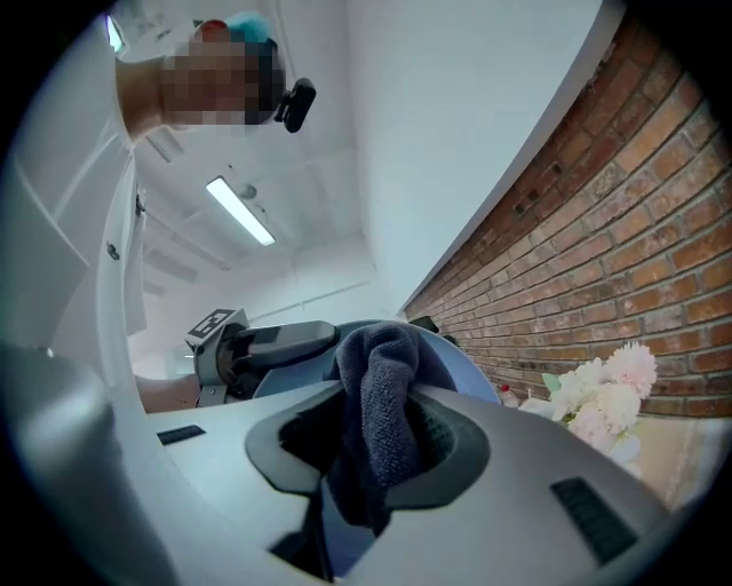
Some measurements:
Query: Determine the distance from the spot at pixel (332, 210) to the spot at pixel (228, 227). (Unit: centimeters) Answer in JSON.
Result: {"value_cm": 192.4}
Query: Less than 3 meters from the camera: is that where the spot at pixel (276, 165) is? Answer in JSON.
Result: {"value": true}
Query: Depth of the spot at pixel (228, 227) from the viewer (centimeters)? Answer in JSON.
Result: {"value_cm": 249.4}
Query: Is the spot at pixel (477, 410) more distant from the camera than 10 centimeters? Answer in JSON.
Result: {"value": false}
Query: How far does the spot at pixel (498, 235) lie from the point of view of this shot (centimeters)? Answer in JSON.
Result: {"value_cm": 61.2}
